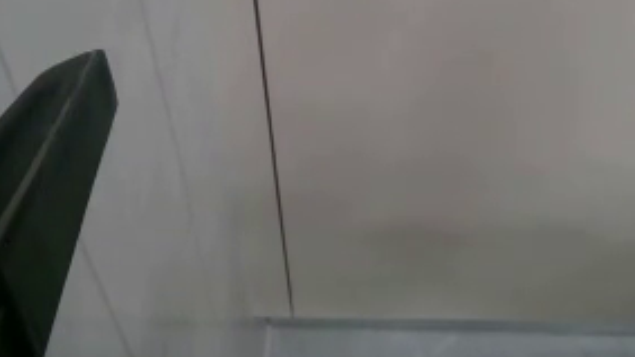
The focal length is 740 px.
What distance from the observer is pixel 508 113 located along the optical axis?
477 mm

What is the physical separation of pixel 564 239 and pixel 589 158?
9.3 centimetres

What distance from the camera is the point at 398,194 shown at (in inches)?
21.36

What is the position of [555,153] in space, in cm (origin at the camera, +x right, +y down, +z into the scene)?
(16.4, -1.8, 50.3)

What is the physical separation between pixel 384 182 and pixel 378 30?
13.9 centimetres

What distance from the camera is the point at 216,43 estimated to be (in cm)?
44.5

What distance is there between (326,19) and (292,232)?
0.706 ft

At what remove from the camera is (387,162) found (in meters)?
0.52

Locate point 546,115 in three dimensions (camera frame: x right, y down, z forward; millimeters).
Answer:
(150, -42, 477)

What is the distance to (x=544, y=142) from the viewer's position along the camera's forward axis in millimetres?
495

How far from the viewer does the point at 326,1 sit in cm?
41.6

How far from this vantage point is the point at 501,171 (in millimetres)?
521

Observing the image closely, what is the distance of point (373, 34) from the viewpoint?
0.43 metres

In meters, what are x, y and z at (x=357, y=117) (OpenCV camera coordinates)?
(0.027, -0.041, 0.488)

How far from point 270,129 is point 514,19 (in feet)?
0.58

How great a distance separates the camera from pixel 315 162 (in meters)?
0.52
